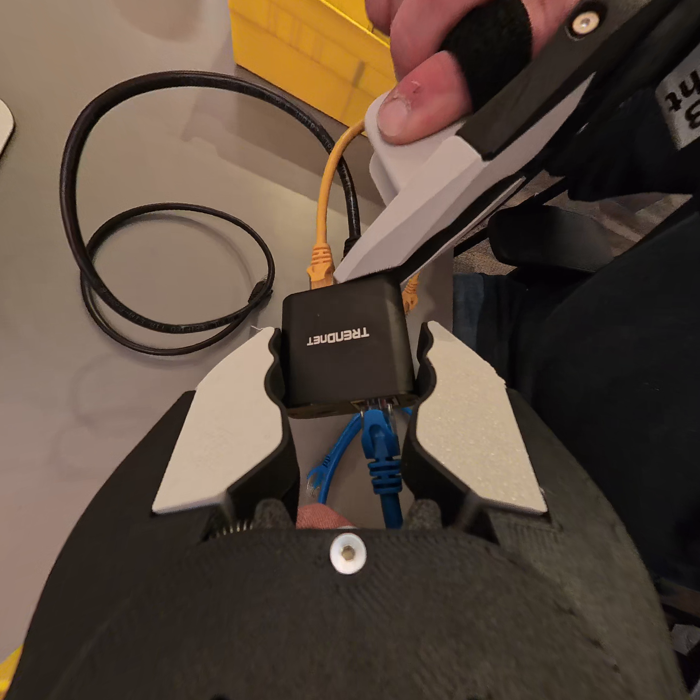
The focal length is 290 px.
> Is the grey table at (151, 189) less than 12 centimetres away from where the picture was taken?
No
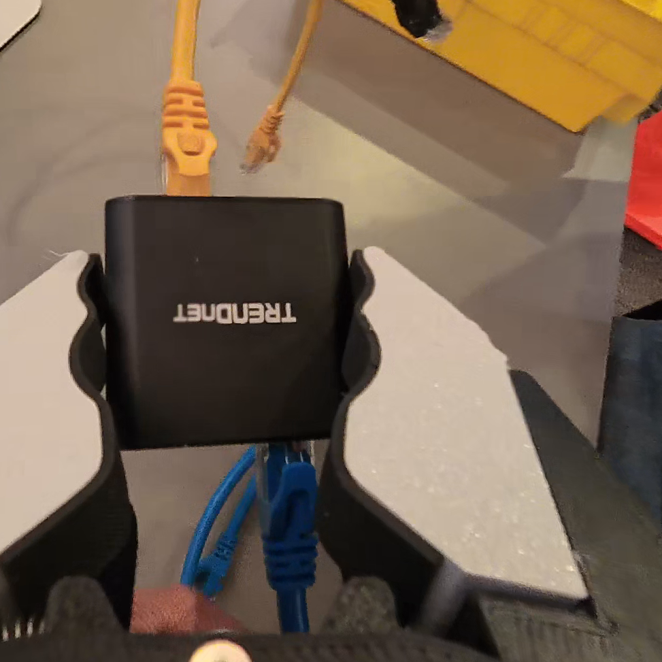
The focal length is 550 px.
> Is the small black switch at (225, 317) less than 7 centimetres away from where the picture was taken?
No
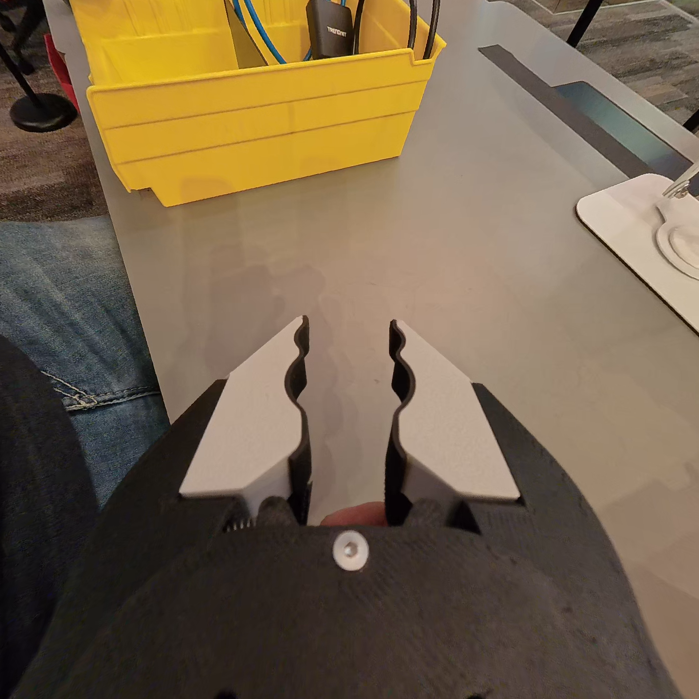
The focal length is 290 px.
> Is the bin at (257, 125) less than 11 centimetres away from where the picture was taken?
No
